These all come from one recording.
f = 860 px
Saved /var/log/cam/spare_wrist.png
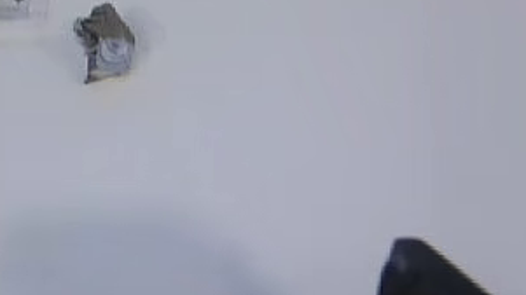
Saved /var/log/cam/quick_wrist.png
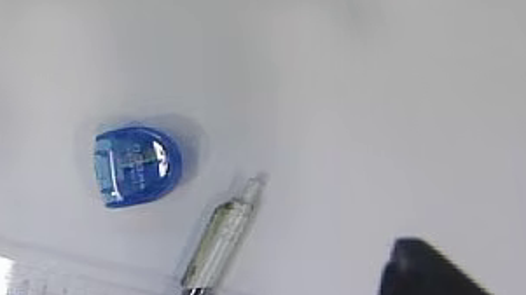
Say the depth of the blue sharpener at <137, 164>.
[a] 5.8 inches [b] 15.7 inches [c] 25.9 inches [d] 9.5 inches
[b]
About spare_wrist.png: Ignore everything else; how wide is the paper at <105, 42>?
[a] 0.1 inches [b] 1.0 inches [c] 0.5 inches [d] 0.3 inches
[b]
